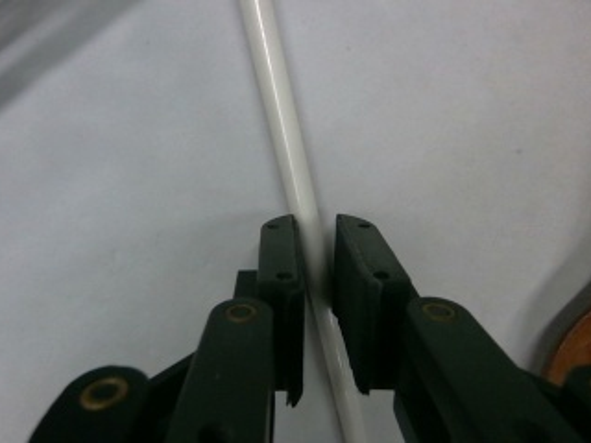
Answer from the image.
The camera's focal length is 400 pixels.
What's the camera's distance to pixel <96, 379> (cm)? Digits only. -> 5.7
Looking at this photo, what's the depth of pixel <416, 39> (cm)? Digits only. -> 11.2
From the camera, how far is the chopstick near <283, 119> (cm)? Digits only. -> 10.9
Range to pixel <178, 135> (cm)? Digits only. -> 10.7
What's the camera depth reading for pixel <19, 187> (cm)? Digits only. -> 10.3
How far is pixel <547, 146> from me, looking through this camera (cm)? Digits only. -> 11.6
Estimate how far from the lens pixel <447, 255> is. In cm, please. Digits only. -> 11.4
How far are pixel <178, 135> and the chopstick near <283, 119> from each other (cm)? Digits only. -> 2.9
